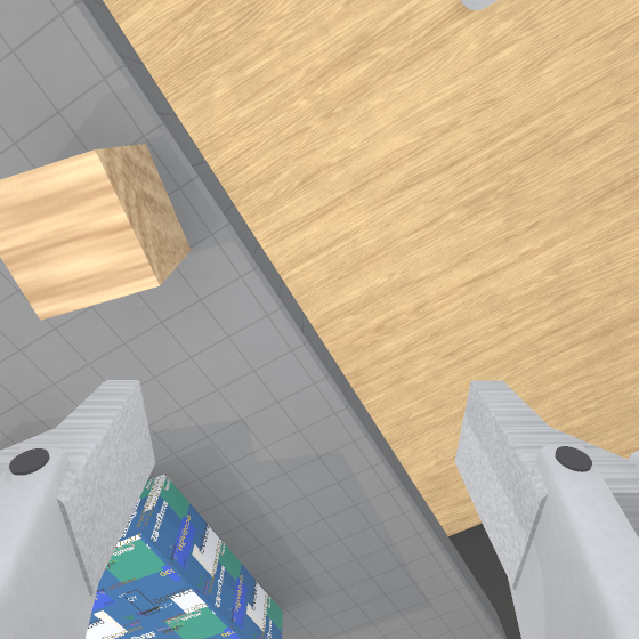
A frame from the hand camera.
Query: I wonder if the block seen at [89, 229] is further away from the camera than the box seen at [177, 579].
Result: No.
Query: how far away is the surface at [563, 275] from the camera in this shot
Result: It's about 111.7 cm away.
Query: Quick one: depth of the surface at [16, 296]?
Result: Approximately 17.1 cm.
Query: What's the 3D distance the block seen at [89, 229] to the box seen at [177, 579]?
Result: My estimate is 16.5 cm.
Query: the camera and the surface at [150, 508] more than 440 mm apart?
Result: No.
